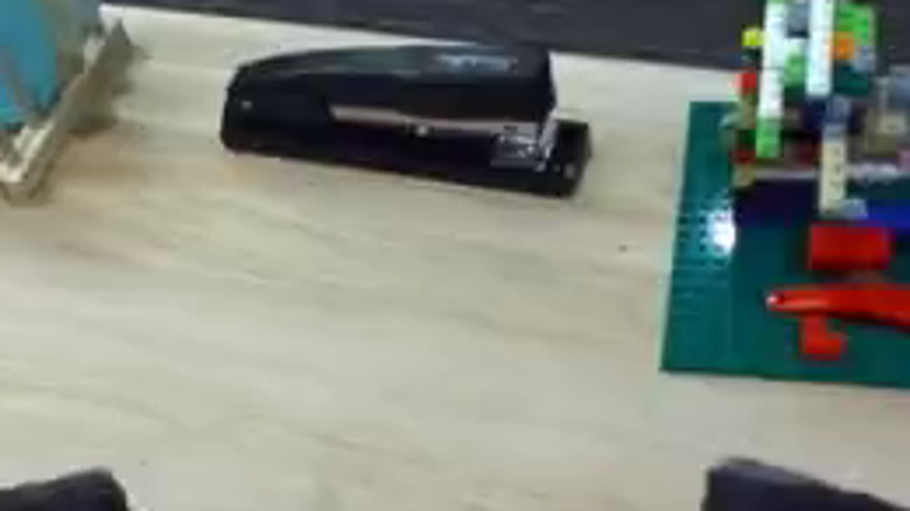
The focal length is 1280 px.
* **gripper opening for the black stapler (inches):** 2.4
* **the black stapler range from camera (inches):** 23.2
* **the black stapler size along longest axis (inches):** 6.8
